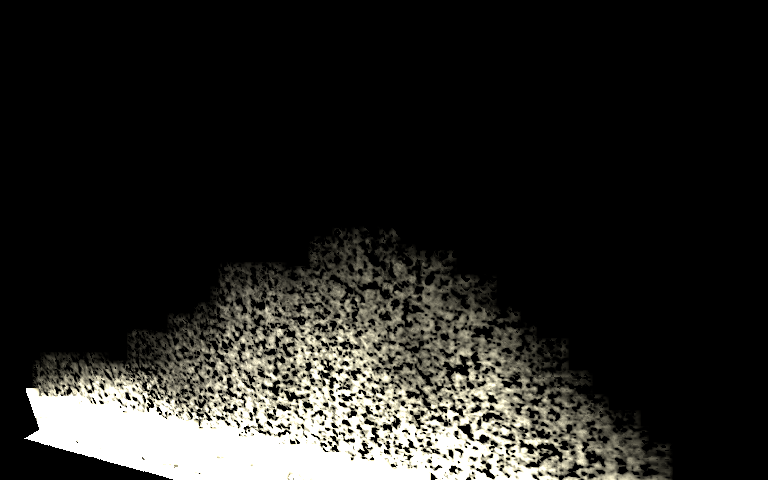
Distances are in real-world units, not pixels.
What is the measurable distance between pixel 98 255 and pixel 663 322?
4.16 metres

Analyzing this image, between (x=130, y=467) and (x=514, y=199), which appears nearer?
(x=514, y=199)

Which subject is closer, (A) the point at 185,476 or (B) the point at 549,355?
(B) the point at 549,355

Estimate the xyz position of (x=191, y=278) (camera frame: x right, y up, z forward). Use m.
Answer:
(-1.552, -0.310, 2.424)

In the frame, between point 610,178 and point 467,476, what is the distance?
2106mm

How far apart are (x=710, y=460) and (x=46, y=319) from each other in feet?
17.99

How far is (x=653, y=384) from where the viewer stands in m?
1.64

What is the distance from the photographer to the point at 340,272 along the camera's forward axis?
2032mm

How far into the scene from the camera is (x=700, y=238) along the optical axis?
1.44m

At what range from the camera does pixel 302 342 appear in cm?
224.5

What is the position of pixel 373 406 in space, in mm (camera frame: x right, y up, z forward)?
(-76, -1210, 2185)

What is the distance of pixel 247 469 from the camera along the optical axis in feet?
8.92

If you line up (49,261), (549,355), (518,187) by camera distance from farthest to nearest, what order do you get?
(49,261) → (549,355) → (518,187)

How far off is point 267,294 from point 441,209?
142.5 centimetres

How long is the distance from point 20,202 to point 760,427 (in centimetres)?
565.7

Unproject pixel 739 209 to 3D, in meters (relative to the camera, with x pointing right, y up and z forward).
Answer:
(1.633, 0.140, 1.381)

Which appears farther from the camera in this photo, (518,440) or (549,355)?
(518,440)

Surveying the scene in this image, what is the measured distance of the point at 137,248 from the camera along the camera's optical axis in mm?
2525

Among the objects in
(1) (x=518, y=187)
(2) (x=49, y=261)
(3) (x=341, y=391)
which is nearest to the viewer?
(1) (x=518, y=187)

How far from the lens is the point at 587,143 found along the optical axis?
149.2 cm

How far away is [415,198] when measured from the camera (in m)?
1.79

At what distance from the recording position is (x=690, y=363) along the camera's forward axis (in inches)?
61.62

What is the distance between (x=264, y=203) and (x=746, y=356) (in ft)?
9.24
